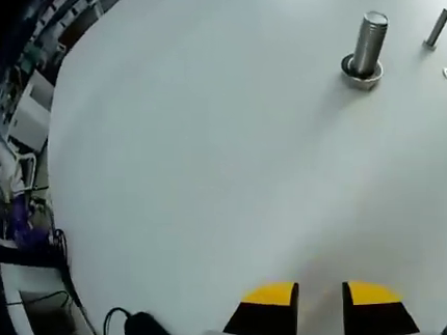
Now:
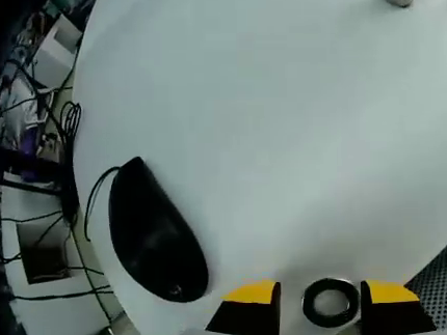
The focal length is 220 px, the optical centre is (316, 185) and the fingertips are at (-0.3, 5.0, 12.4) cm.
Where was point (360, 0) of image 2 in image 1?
[323, 89]
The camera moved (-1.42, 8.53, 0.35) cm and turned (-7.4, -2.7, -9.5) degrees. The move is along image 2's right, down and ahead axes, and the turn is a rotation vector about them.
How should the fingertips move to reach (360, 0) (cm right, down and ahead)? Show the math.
In image 1: (323, 89)
Lens distortion: too large to triangulate
Depth ≈ 15.6 cm
Right of the camera ≈ 4.3 cm
Down from the camera ≈ -18.3 cm
Offset = (right, down, depth) - fingertips = (4.3, -18.3, 15.6) - (-0.3, 5.0, 12.4) = (4.6, -23.3, 3.2) cm
Is that point where the fingertips would close? no
